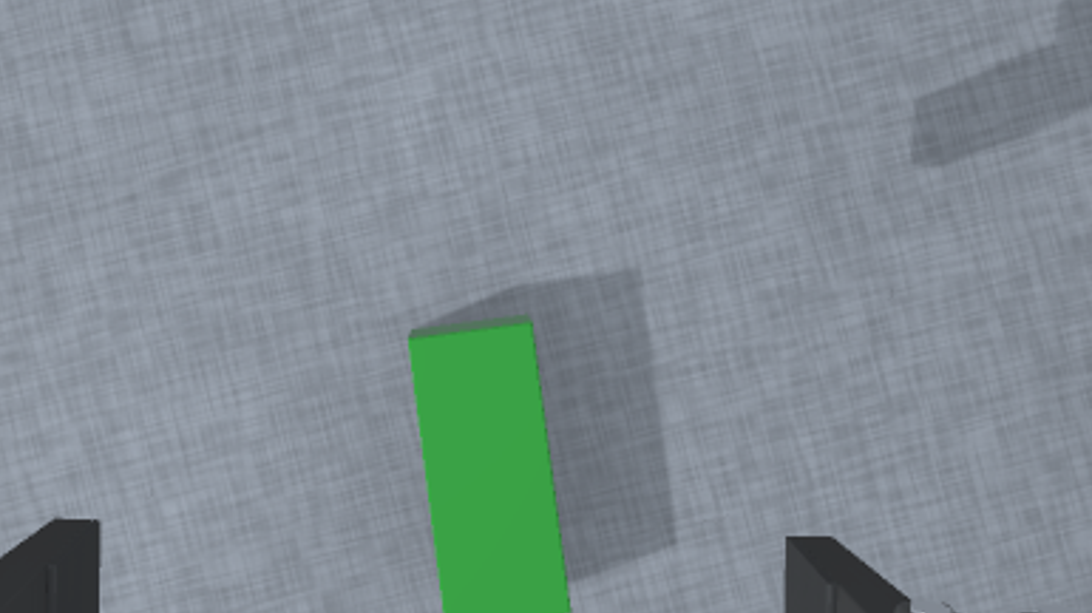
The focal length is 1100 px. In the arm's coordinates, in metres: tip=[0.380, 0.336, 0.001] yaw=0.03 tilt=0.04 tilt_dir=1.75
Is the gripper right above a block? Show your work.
Block: pixel (489, 472)
Where the gripper would land: (448, 442)
Gap right in the image ~ 0.010 m
Gap up in the image ~ -0.006 m
Image right, in the arm's axes = (cos(yaw), sin(yaw)) = (cos(0.03), sin(0.03)) = (1.000, 0.030)
Image up, in the arm's axes = (-sin(yaw), cos(yaw)) = (-0.030, 1.000)
Move = gap right * image right + gap up * image up = 0.010 * (1.000, 0.030) + (-0.006) * (-0.030, 1.000) = (0.010, -0.006) m
Target = tip + move = (0.380, 0.336) + (0.010, -0.006) = (0.390, 0.330) m
Distance to move = sqrt(0.010**2 + (-0.006)**2) = 0.012 m
Lined up (within 0.02 m)? 0.012 < 0.02, so yes
